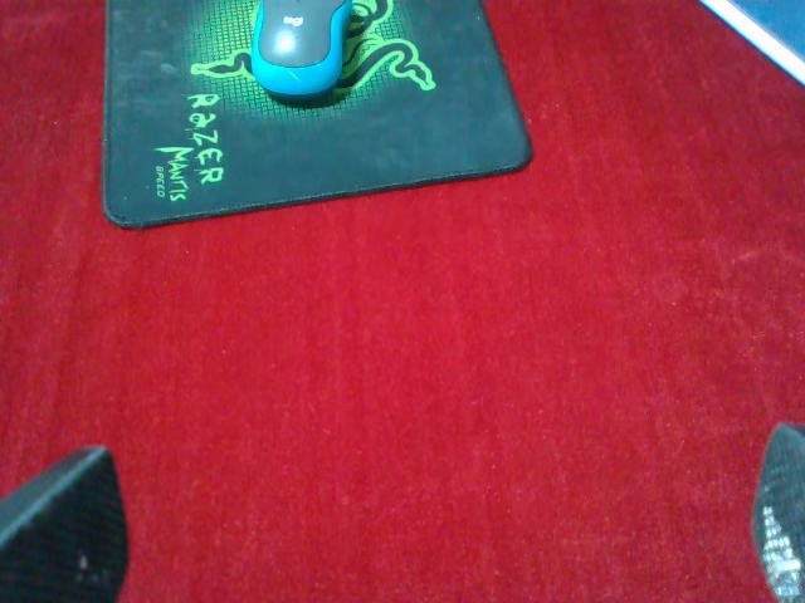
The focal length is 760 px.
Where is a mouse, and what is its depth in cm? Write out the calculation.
Location: (299, 34)
Edges: (252, 48), (344, 48)
Size in the image = 344 − 252 = 92 px
Physical size ≈ 5.4 cm
Depth = focal length × physical size / size in the image = 760 × 5.4 / 92 = 44.6 cm
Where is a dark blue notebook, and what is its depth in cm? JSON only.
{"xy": [772, 24], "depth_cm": 48.8}
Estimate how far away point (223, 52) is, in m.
0.49
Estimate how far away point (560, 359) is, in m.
0.39
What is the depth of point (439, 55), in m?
0.49
